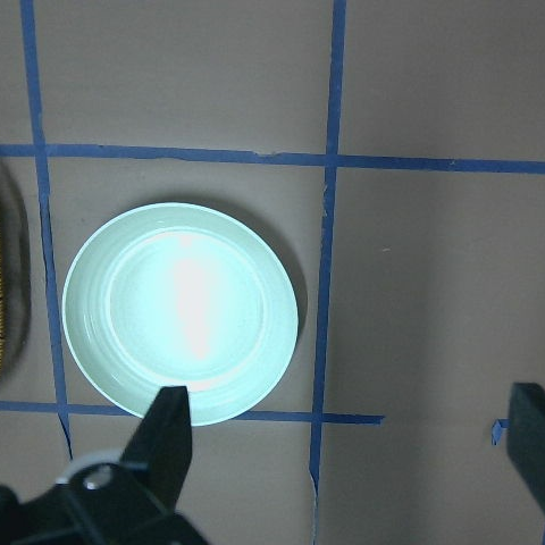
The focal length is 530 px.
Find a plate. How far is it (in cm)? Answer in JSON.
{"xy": [178, 298], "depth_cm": 46.0}
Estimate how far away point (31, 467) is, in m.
0.52
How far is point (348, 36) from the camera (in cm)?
40.9
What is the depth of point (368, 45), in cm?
41.1
